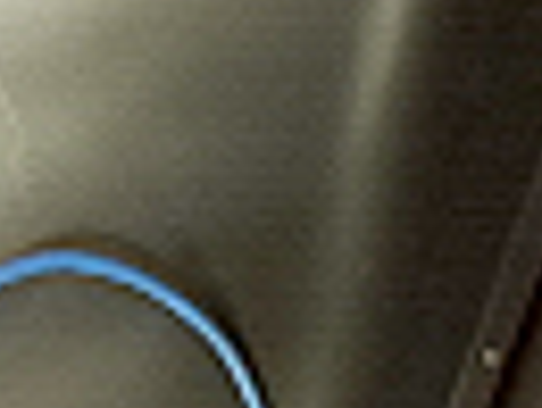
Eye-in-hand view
Find the real distance, not the image one, between the point at 12,37 and the point at 346,179.
About 8.0 centimeters.
Determine the distance from the point at 496,145 to the point at 512,337.
The distance is about 4.3 centimeters.
Measure the straight-line distance from the point at 4,187 to the point at 379,403.
Around 10.2 centimeters.
